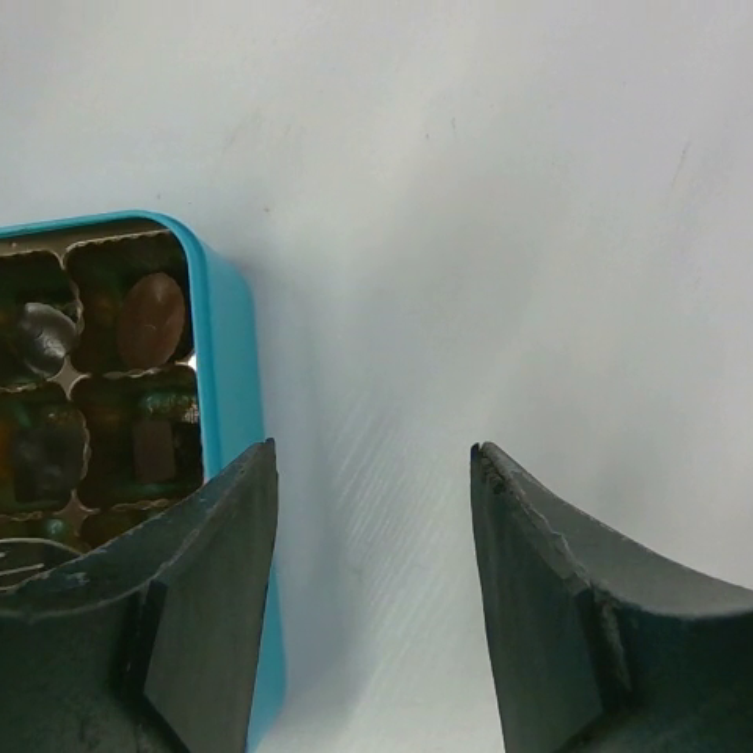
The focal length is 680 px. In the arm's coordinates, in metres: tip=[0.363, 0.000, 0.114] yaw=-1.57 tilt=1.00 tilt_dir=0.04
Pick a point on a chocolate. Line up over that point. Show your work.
Chocolate: pixel (149, 328)
Where the gripper would land: (392, 456)
Error right in the picture ≈ -0.085 m
Error up in the picture ≈ 0.045 m
Picture right, in the arm's axes = (cos(yaw), sin(yaw)) = (cos(-1.57), sin(-1.57)) = (0.001, -1.000)
Picture up, in the arm's axes = (-sin(yaw), cos(yaw)) = (1.000, 0.001)
Move = error right × picture right + error up × picture up = -0.085 × (0.001, -1.000) + 0.045 × (1.000, 0.001) = (0.045, 0.085) m
New position = tip + move = (0.363, 0.000) + (0.045, 0.085) = (0.408, 0.085) m
Length of the move = √(0.045² + 0.085²) = 0.096 m
Already lined up (within 0.02 m)? 0.096 ≥ 0.02, so no
